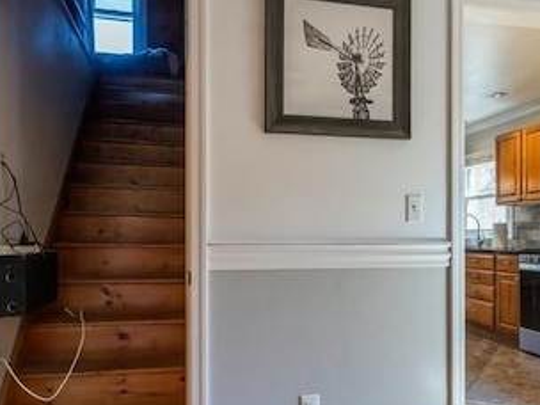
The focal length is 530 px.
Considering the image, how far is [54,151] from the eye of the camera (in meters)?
3.20

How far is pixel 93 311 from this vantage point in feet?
8.91

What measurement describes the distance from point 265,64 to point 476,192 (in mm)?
4814

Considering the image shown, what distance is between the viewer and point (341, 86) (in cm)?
200

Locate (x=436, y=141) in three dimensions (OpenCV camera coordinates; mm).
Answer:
(662, -239, 2080)

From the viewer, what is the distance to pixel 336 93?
1994 mm

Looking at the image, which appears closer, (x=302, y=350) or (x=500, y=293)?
(x=302, y=350)

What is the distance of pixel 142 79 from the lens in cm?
492

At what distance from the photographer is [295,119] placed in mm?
1943

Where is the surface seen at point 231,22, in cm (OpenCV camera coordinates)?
(-13, -64, 194)

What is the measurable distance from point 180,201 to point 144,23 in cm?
311

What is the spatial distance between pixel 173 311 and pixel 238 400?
38.8 inches

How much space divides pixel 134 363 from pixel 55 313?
0.50 metres

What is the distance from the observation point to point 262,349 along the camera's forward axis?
1897mm

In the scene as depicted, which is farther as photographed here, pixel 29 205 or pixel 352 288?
pixel 29 205

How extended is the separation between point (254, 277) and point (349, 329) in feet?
1.36

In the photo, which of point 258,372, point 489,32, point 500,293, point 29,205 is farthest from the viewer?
point 500,293

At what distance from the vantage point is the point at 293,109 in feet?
6.40

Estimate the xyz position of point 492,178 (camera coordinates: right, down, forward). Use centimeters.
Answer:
(250, -26, 580)

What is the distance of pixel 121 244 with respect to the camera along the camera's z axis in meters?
3.02

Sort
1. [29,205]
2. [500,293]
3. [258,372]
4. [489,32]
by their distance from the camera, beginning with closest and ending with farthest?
[258,372]
[29,205]
[489,32]
[500,293]

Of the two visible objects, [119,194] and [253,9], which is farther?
[119,194]

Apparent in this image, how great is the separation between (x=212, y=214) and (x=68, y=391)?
1138 mm
